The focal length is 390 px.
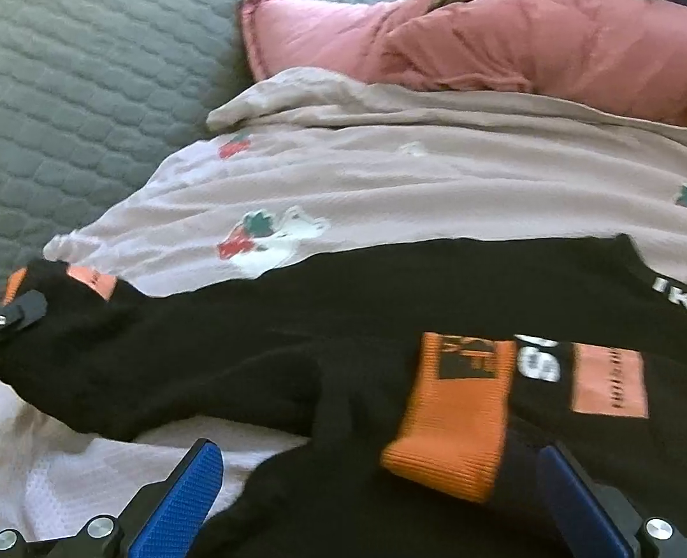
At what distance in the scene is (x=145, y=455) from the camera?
0.18m

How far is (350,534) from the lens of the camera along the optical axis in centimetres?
13.8

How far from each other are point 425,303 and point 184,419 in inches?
6.31

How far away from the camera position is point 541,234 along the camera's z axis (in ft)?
0.88

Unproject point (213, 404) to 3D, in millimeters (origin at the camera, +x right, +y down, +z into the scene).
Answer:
(-72, 66, 198)

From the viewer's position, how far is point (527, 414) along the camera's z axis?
0.528ft

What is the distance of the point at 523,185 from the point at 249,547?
33.4 centimetres

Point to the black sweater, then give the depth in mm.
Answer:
(510, 554), 116 mm

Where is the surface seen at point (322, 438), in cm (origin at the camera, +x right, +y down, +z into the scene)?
(-1.1, 7.4, 17.2)

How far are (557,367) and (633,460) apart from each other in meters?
0.06

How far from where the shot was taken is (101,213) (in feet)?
1.81

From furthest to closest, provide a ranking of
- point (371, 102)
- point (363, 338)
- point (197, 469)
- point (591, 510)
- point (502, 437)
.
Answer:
point (371, 102) > point (363, 338) > point (502, 437) > point (197, 469) > point (591, 510)

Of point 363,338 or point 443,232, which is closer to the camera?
point 363,338

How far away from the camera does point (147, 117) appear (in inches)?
22.78

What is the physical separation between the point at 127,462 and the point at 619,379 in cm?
27.6

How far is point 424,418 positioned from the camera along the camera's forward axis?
17.6 centimetres

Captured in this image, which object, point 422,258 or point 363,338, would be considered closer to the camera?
point 363,338

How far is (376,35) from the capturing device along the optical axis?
59.4 centimetres
